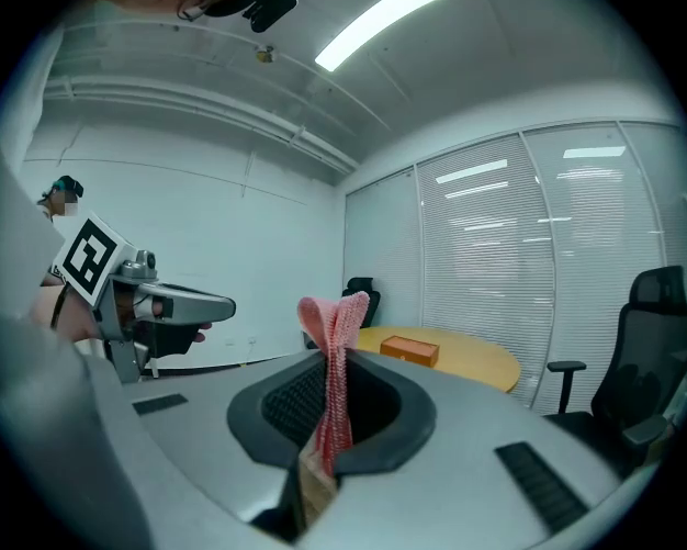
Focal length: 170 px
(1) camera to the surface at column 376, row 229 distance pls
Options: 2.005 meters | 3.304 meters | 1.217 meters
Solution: 2.005 meters
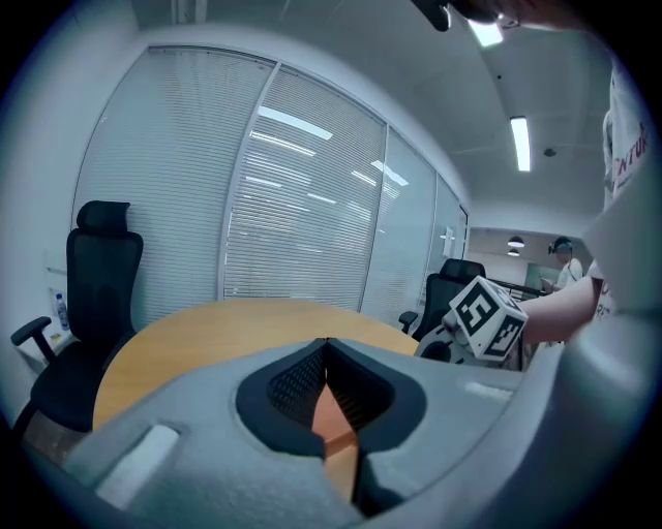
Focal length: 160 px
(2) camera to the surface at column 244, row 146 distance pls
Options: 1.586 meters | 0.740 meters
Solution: 0.740 meters
